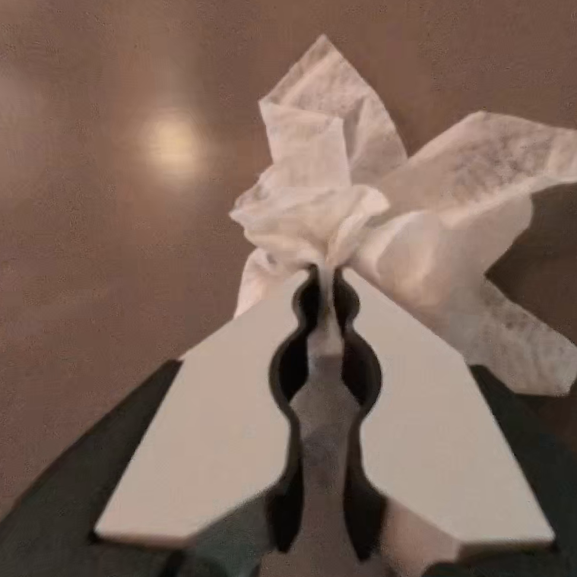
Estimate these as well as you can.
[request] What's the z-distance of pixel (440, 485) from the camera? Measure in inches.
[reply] The depth is 2.7 in.
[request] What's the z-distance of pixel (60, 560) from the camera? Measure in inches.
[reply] The depth is 2.4 in.
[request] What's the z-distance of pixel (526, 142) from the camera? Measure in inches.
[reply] The depth is 5.3 in.
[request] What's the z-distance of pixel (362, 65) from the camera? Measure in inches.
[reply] The depth is 6.2 in.
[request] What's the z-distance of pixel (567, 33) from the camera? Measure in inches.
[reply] The depth is 5.3 in.
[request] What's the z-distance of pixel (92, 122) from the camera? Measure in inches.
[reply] The depth is 7.7 in.
